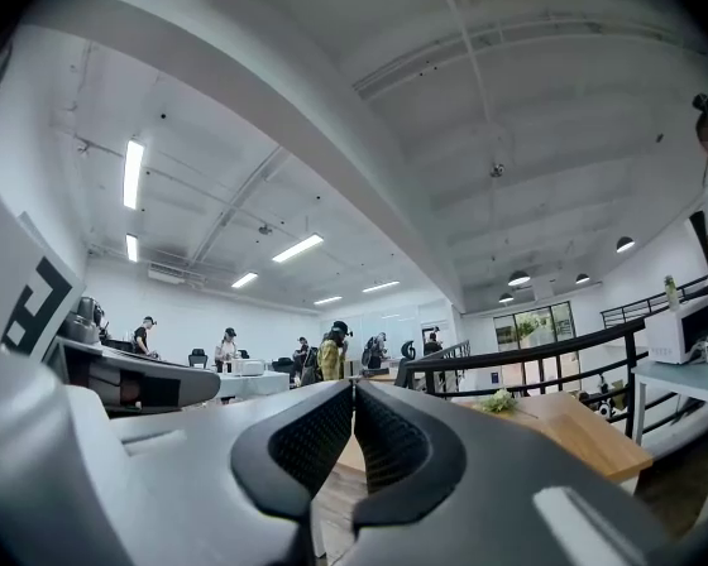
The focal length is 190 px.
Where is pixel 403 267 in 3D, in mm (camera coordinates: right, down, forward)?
(1681, -542, 6318)

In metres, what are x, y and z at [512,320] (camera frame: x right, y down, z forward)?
(5.767, 1.304, 5.649)

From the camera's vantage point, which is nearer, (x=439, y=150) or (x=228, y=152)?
(x=228, y=152)

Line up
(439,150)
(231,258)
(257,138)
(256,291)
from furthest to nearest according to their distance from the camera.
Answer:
1. (256,291)
2. (231,258)
3. (439,150)
4. (257,138)

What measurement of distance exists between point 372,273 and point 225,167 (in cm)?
528.5

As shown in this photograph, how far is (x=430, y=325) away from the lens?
593.8 centimetres

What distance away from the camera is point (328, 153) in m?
0.973

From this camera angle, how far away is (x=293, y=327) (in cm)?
722.7

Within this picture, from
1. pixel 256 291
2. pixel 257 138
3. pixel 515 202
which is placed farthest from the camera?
pixel 256 291

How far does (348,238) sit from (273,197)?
6.618ft

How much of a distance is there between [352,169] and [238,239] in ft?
14.092

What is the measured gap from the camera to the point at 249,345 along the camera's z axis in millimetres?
5855

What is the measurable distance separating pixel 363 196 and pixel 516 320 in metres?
7.463

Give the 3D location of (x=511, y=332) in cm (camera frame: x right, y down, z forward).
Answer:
(565.4, 174.5, 553.9)

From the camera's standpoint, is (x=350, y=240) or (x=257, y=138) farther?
(x=350, y=240)

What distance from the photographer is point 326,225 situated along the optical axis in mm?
4158

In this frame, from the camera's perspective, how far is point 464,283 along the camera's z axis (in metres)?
6.928

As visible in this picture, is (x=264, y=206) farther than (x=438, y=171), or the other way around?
(x=264, y=206)

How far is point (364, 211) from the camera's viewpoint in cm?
148.8

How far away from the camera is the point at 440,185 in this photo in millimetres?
3075

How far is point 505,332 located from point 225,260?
9.611 metres

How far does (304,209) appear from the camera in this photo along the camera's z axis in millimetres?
3600

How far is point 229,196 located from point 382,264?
458.8cm
